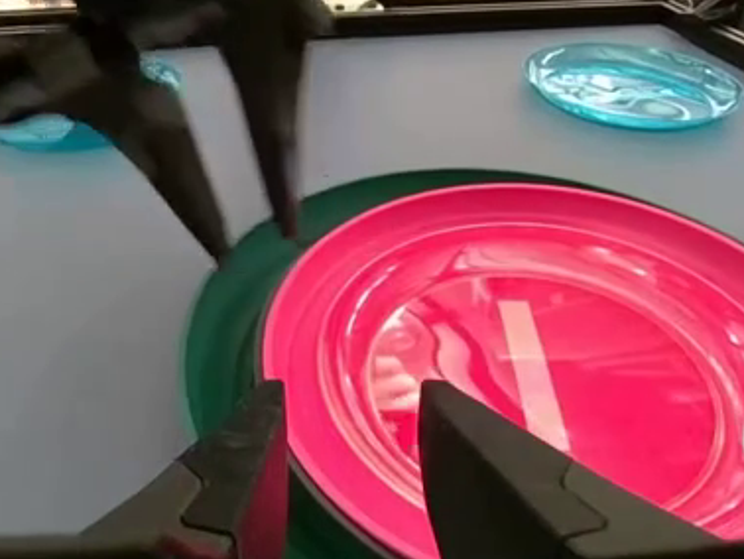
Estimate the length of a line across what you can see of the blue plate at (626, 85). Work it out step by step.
Actual span ≈ 14.8 cm
Edge pixels: (529, 75), (742, 99)
Span in pixels = √((742 - 529)² + (99 - 75)²) = 214 px
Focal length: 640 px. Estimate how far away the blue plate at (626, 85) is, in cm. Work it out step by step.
Distance = focal length × actual span / span in pixels = 640 × 14.8 / 214 = 44.3 cm
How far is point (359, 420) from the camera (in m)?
0.21
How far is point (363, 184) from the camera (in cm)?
29.8
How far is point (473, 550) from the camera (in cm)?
8.2
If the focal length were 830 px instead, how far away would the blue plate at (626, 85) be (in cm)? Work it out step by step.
Distance = focal length × actual span / span in pixels = 830 × 14.8 / 214 = 57.4 cm
